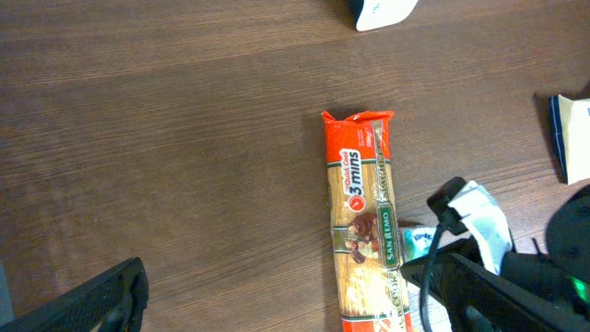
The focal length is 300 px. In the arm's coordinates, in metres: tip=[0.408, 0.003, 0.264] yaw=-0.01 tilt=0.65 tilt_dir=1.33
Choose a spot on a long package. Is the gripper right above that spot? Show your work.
Long package: pixel (367, 257)
Going straight down, the gripper lands at: (255, 233)
Offset right in the image ≈ 0.128 m
Offset up in the image ≈ -0.026 m
Image right, in the arm's axes = (cos(yaw), sin(yaw)) = (cos(-0.01), sin(-0.01)) = (1.000, -0.010)
Image up, in the arm's axes = (-sin(yaw), cos(yaw)) = (0.010, 1.000)
Move = offset right · image right + offset up · image up = 0.128 · (1.000, -0.010) + (-0.026) · (0.010, 1.000) = (0.128, -0.027) m
Goal = tip + move = (0.408, 0.003) + (0.128, -0.027) = (0.536, -0.024) m
Distance to move = √(0.128² + (-0.027)²) = 0.131 m
Lined up (within 0.02 m)? 0.131 ≥ 0.02, so no
